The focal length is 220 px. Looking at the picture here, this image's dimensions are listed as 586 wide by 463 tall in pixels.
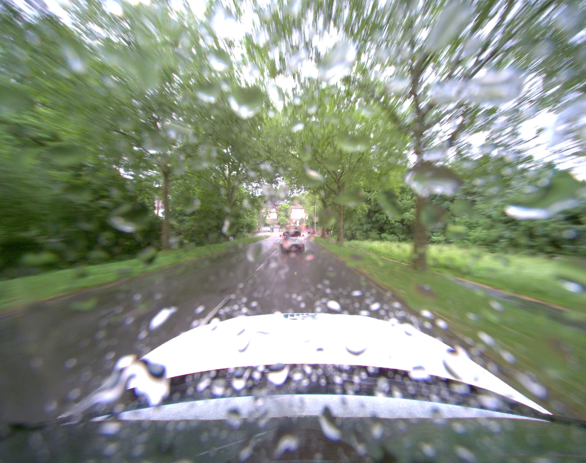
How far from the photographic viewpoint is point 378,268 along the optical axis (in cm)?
778

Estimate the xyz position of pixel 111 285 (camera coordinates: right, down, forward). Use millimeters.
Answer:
(-5407, 1599, 6387)

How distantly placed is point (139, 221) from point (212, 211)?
15.8 meters

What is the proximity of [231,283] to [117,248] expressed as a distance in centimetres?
1972

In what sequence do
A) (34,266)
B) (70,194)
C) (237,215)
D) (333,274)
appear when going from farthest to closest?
(237,215) → (70,194) → (34,266) → (333,274)

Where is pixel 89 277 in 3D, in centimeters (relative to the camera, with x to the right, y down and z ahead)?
(-579, 131, 612)

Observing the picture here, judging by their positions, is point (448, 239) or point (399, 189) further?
point (448, 239)

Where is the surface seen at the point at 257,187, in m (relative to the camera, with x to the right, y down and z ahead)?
(-5.40, -5.79, 30.03)

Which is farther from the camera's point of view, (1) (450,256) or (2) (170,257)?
(1) (450,256)

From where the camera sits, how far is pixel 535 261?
51.0 feet

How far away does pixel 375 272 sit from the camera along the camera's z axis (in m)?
7.15

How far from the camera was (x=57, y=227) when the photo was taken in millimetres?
14468

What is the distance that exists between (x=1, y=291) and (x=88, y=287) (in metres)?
1.44

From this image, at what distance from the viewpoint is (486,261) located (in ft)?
52.3

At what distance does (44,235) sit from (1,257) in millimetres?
5606

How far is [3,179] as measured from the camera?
9509 millimetres

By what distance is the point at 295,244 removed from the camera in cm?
1454

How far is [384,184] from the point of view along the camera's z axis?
18.9m

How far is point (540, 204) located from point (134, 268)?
30064 mm

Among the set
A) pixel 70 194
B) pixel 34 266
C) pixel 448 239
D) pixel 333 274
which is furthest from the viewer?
pixel 448 239

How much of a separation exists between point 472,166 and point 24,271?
79.9 feet

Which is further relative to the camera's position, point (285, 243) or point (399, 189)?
point (399, 189)

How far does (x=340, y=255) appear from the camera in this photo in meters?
12.0
